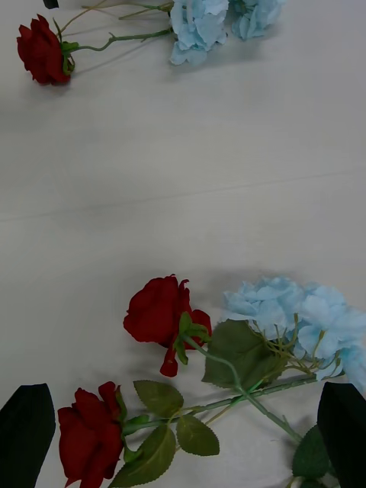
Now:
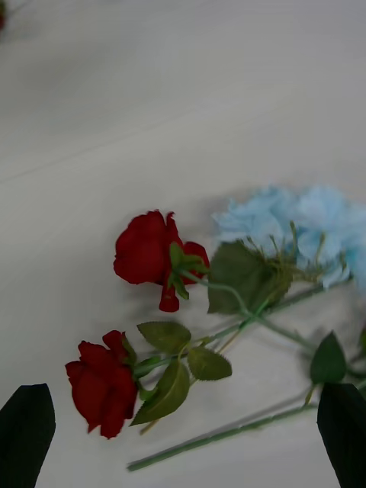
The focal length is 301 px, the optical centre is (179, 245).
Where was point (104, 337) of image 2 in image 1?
[99, 387]
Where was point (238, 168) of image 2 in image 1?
[252, 248]
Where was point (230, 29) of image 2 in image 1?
[264, 125]
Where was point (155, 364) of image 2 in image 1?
[144, 425]
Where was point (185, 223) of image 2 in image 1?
[196, 289]
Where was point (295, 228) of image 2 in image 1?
[298, 320]
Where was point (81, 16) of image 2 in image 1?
[137, 89]
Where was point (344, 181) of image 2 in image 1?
[346, 279]
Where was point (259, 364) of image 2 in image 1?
[243, 444]
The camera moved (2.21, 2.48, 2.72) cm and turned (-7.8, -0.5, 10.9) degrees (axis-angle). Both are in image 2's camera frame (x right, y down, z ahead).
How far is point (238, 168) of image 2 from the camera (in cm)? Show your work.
Same point in image 1: (252, 248)
Lens distortion: small
Corrected for the turn = (252, 248) rotated by (7.8, 0.5, -10.9) degrees = (251, 193)
Parallax in y = 193 - 168 = 25 px
Pixels from centre = 193 - 245 = -52 px
Depth = (focal length * move down - pixels from centre * move ahead) / parallax = (301 * 2.48 - (-52) * 2.72) / 25 = (746.48 - (-141.44)) / 25 = 887.92 / 25 = 35.5 cm
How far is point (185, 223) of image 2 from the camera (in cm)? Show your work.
Same point in image 1: (196, 289)
Lens distortion: small
Corrected for the turn = (196, 289) rotated by (7.8, 0.5, -10.9) degrees = (203, 244)
Parallax in y = 244 - 223 = 21 px
Pixels from centre = 244 - 245 = -1 px
Depth = (focal length * move down - pixels from centre * move ahead) / parallax = (301 * 2.48 - (-1) * 2.72) / 21 = (746.48 - (-2.72)) / 21 = 749.2 / 21 = 35.7 cm
